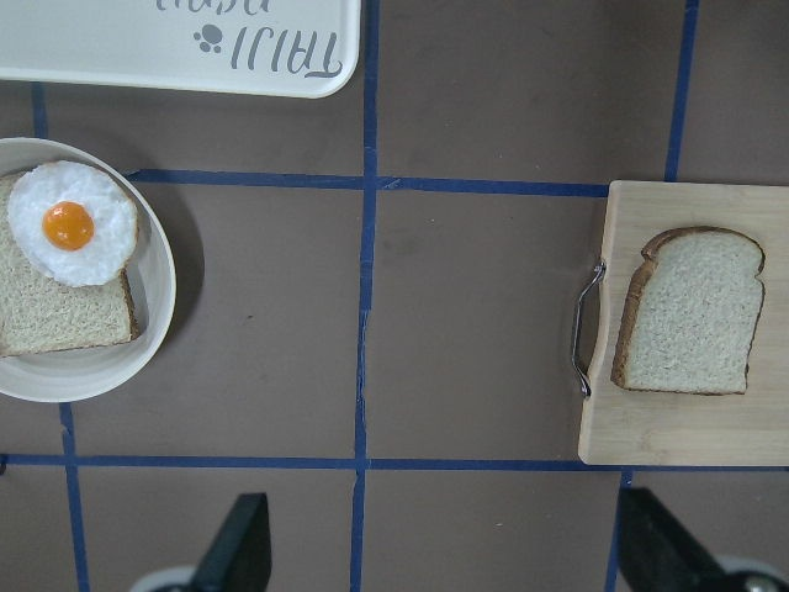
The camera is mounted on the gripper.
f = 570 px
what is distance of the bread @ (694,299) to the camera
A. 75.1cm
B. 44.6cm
B
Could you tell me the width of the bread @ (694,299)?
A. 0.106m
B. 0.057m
A
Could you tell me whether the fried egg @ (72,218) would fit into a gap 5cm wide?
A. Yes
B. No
B
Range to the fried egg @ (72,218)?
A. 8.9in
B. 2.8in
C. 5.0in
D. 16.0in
D
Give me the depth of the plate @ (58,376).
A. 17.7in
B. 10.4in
A
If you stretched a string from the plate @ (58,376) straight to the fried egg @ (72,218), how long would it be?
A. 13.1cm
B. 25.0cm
A
